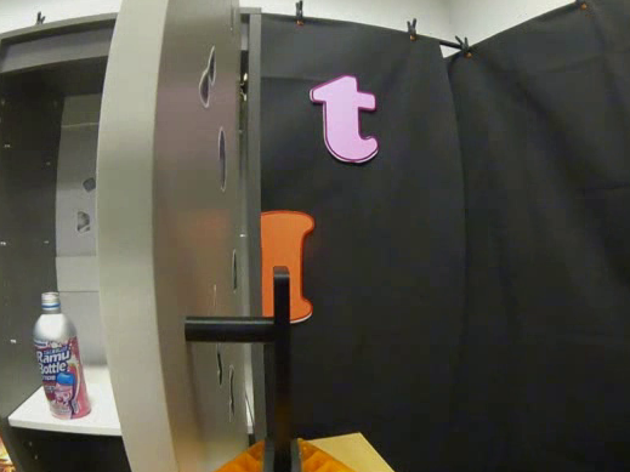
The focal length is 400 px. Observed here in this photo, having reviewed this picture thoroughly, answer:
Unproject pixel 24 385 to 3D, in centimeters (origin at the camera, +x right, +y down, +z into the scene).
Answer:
(-47.7, 27.4, 46.1)

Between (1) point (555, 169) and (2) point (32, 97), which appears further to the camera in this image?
(1) point (555, 169)

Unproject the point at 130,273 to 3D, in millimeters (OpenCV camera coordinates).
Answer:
(-52, 12, 100)

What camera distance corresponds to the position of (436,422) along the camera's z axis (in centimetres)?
113.1

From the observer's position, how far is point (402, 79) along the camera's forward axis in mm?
1190

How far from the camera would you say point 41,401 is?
463 millimetres

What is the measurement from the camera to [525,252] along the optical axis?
39.18 inches

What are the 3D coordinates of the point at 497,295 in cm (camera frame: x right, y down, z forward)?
(56.0, 19.4, 107.5)

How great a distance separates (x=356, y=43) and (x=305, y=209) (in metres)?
0.689

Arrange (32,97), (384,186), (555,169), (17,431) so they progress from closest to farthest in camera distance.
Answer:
(17,431)
(32,97)
(555,169)
(384,186)

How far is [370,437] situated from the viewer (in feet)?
3.517

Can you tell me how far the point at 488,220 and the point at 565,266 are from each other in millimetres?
321

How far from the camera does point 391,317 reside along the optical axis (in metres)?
1.111

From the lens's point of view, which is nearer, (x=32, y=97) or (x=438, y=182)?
(x=32, y=97)

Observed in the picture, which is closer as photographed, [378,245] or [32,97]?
[32,97]

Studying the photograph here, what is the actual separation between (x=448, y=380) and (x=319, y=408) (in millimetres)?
446

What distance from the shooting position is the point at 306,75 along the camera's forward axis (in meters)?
1.092

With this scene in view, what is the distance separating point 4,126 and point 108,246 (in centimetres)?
60.2

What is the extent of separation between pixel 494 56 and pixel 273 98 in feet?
2.577

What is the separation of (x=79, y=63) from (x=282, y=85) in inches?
27.05

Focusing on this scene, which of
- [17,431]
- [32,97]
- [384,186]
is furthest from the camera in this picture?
[384,186]

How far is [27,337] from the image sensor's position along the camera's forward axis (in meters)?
0.497

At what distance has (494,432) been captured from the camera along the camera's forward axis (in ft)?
3.163
